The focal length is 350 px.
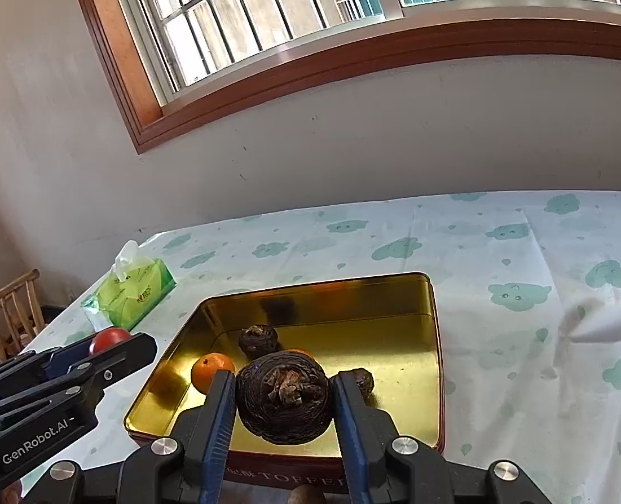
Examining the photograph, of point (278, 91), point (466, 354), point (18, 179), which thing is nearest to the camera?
point (466, 354)

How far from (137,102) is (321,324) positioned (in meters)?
0.875

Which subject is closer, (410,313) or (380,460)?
(380,460)

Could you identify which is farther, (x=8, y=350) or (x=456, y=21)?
(x=8, y=350)

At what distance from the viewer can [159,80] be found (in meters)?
0.911

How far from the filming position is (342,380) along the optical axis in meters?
0.109

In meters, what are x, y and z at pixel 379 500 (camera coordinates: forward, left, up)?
(0.061, -0.016, -0.054)

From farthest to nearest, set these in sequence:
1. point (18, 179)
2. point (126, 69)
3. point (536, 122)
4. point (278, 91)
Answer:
point (18, 179) → point (126, 69) → point (278, 91) → point (536, 122)

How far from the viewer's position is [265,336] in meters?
0.323

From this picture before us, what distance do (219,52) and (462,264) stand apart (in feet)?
3.050

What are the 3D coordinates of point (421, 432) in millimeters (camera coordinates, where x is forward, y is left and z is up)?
(209, -79, -123)

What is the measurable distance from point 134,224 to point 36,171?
754 millimetres

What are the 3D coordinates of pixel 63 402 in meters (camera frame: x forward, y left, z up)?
(0.101, 0.096, -0.057)

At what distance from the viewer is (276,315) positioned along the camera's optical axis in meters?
0.355

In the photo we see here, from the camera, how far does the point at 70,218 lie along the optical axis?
1.310 meters

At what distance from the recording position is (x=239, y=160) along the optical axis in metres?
0.815

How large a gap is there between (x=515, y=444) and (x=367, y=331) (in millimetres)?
174

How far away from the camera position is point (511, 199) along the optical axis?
471 mm

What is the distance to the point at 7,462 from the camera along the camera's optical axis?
0.070 meters

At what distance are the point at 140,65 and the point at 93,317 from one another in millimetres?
796

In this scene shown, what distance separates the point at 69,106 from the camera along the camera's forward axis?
37.22 inches

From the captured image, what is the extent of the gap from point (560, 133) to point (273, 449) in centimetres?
66.4
